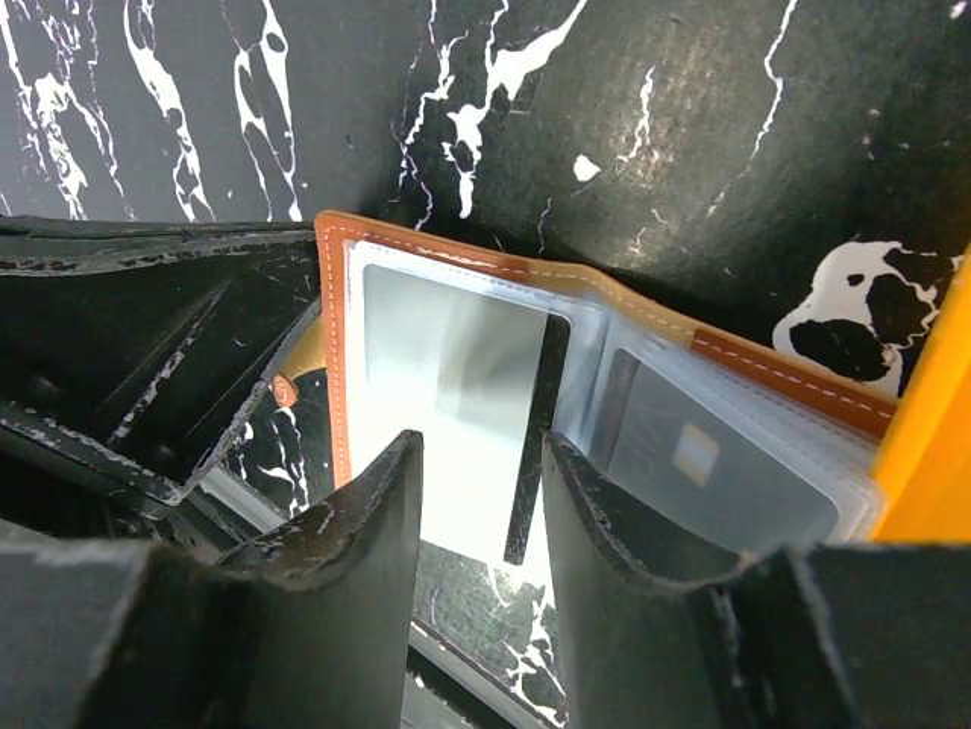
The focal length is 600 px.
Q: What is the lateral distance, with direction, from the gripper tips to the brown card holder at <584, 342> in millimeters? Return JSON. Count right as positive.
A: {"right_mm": 23}
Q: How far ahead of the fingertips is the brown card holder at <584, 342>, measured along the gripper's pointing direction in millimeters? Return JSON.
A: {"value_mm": 10}
